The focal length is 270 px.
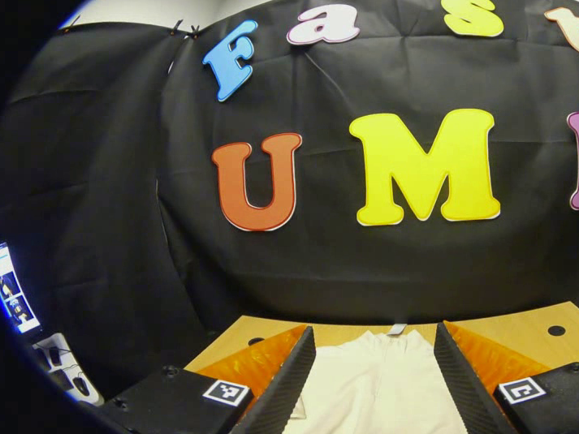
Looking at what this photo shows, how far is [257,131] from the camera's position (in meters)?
0.712

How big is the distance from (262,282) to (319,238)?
25.6 cm

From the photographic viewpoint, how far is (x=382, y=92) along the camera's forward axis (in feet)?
1.725

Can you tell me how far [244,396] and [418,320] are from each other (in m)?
0.680

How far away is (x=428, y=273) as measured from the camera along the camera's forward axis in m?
0.547

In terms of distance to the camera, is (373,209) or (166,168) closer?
(373,209)

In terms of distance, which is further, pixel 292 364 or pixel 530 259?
pixel 530 259

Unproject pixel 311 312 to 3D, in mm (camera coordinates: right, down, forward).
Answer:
(50, 322, 728)

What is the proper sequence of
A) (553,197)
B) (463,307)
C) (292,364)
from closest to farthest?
(292,364), (553,197), (463,307)

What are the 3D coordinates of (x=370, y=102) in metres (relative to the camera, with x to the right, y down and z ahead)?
(0.172, -0.313, 0.542)

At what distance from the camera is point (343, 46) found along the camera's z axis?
556 millimetres

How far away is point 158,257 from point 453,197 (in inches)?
37.80

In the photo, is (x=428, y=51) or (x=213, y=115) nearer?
(x=428, y=51)

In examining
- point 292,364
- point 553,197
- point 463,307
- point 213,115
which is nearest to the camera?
point 292,364

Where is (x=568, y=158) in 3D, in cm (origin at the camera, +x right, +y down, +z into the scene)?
(63.9, -17.8, 33.1)

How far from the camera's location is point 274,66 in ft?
2.169

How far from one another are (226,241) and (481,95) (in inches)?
33.37

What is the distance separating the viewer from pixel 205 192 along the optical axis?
0.815 metres

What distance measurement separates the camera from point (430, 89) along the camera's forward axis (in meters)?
0.475

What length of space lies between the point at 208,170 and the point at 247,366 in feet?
2.581

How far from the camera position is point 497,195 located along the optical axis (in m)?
0.440

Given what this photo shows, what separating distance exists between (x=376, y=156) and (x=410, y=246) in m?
0.252

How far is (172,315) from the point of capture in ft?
2.869
